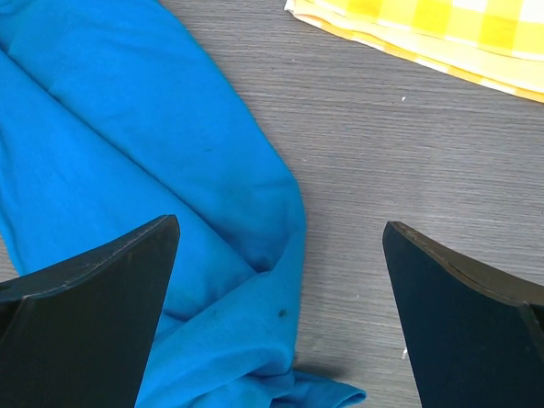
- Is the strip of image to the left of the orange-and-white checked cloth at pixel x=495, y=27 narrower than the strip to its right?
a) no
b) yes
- a) no
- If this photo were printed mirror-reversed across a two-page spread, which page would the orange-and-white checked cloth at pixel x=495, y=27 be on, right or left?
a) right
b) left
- b) left
